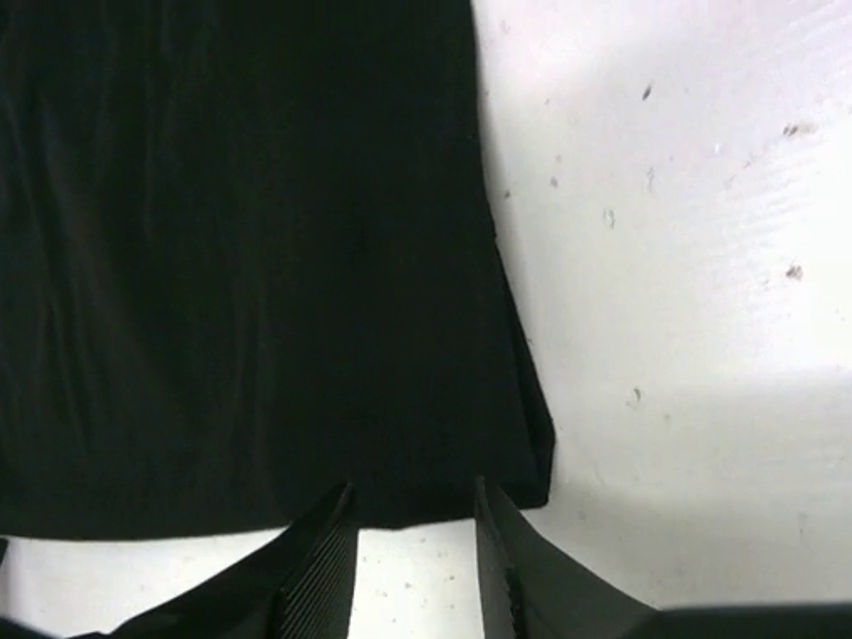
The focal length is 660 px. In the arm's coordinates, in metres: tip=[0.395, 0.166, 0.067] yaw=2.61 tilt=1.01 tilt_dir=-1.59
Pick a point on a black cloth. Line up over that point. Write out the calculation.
Black cloth: pixel (238, 302)
Where the gripper would land: (514, 472)
Gap right in the image ≈ -0.114 m
Gap up in the image ≈ 0.056 m
Image right, in the arm's axes = (cos(yaw), sin(yaw)) = (cos(2.61), sin(2.61)) = (-0.862, 0.507)
Image up, in the arm's axes = (-sin(yaw), cos(yaw)) = (-0.507, -0.862)
Move = gap right × image right + gap up × image up = -0.114 × (-0.862, 0.507) + 0.056 × (-0.507, -0.862) = (0.070, -0.106) m
Goal = tip + move = (0.395, 0.166) + (0.070, -0.106) = (0.465, 0.060) m
Distance to move = √(0.070² + (-0.106)²) = 0.127 m
Lined up before moving (within 0.02 m)? 0.127 ≥ 0.02, so no
